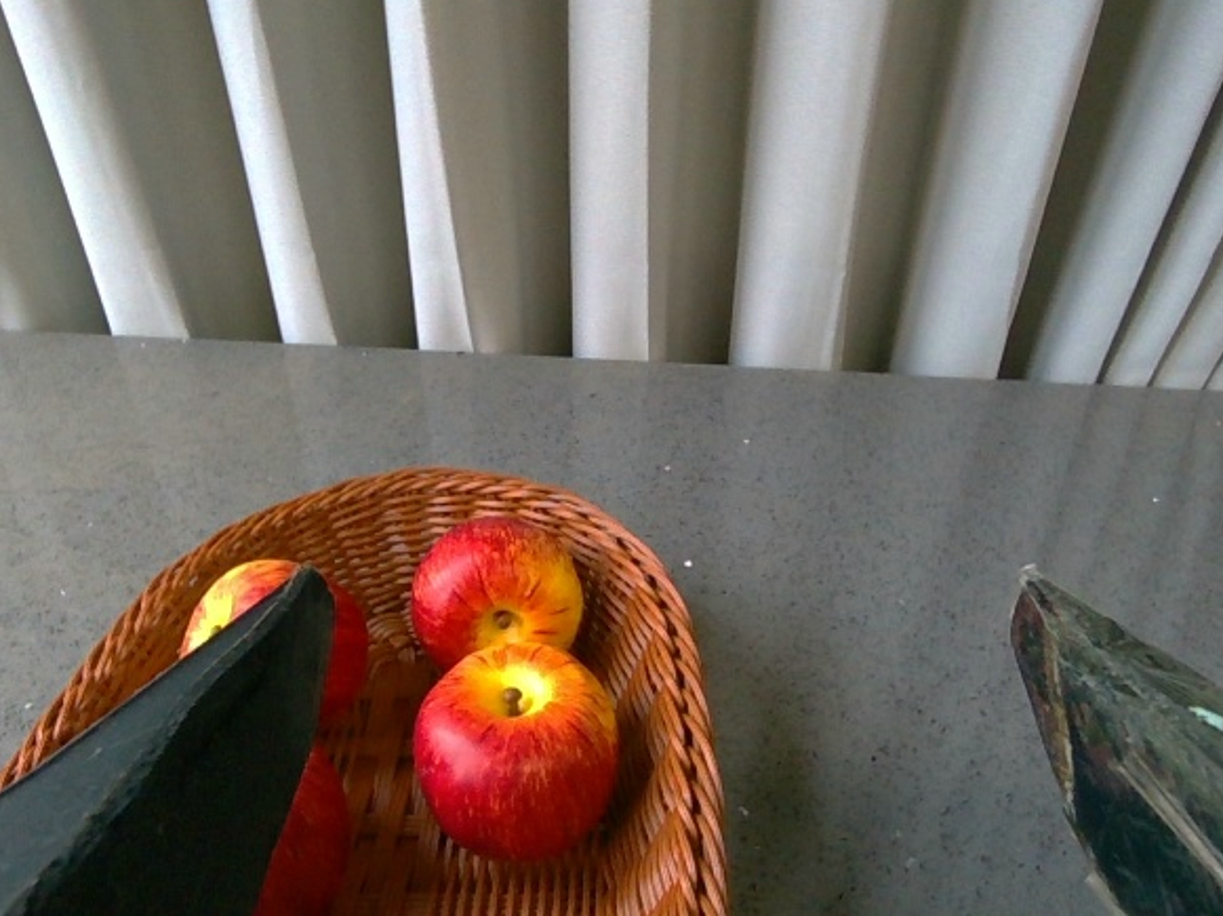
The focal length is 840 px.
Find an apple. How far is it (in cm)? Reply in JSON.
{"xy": [516, 727], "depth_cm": 27.3}
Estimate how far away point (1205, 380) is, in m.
0.65
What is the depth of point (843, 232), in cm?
60.9
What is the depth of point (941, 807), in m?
0.35
